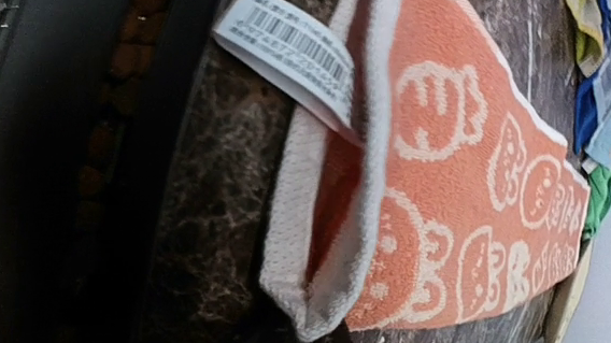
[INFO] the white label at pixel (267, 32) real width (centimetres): 1.9
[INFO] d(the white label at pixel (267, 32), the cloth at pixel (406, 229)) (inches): 2.9
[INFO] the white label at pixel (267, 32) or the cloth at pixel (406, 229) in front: white label
